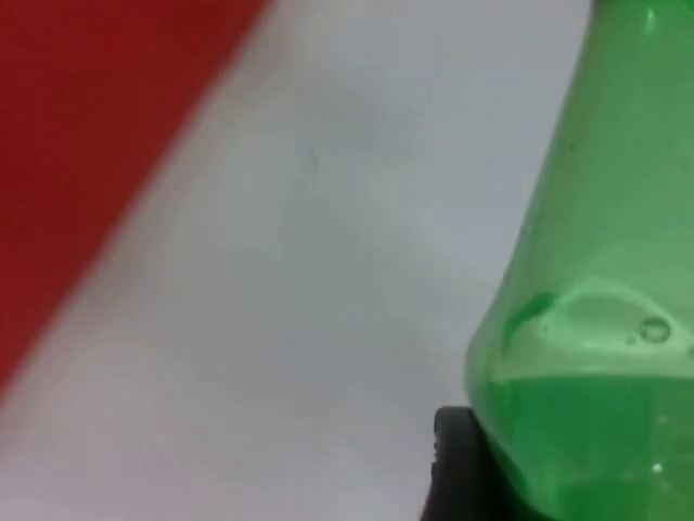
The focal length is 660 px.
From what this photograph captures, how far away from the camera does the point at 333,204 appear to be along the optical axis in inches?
9.43

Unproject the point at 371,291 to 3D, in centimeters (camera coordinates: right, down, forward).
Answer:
(0.7, 0.7, 23.9)

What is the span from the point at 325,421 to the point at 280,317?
41 millimetres

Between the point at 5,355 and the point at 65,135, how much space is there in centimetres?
8.2

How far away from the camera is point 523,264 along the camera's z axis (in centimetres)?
24.2

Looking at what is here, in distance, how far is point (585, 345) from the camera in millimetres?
250

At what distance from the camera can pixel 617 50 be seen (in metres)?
0.239

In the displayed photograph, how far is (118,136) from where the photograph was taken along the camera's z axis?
0.783 feet

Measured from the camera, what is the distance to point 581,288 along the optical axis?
249 millimetres

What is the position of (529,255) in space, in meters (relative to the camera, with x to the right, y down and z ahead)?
(0.065, -0.006, 0.244)

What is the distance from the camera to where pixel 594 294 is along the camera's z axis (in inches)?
9.77

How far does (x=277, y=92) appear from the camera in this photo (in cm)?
24.0

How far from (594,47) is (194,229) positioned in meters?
0.157

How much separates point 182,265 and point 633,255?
16.4 centimetres

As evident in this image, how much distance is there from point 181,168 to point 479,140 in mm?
108

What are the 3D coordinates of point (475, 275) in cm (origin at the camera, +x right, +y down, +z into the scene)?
(4.4, 0.1, 23.7)

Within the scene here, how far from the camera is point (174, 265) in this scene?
9.52 inches

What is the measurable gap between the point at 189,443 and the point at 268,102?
0.413 feet
